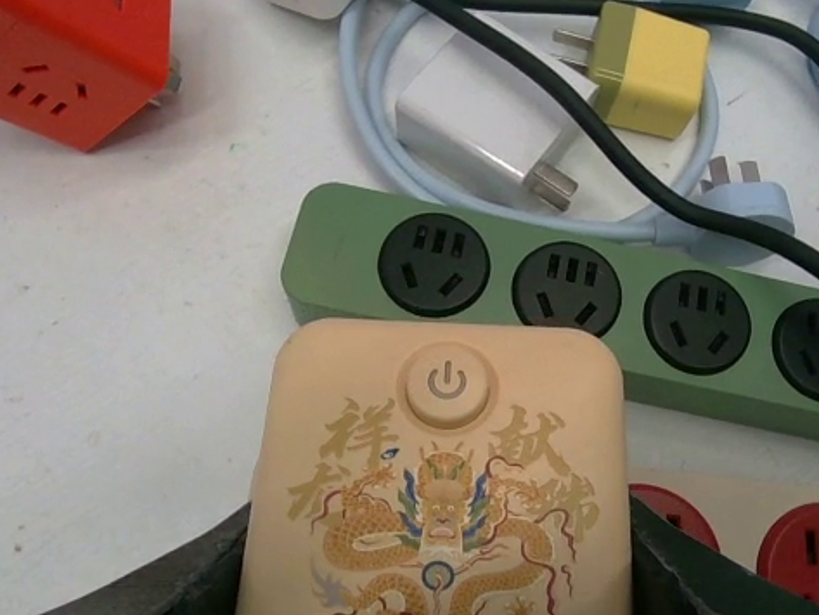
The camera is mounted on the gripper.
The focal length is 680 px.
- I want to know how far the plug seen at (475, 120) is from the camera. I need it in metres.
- 0.240 m
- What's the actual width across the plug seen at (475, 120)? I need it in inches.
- 1.7 in
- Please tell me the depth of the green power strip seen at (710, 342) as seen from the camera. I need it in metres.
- 0.221 m
